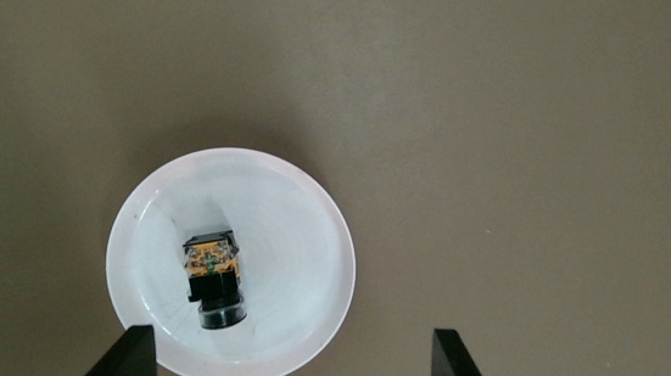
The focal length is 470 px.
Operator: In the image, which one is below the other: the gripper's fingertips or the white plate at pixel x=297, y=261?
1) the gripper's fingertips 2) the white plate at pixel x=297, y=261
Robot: 1
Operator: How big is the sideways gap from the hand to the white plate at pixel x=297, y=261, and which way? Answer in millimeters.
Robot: 12mm left
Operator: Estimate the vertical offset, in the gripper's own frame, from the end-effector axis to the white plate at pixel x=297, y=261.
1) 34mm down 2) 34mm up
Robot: 1
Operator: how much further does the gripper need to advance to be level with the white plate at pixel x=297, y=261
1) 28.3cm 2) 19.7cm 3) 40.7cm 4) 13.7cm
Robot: 2
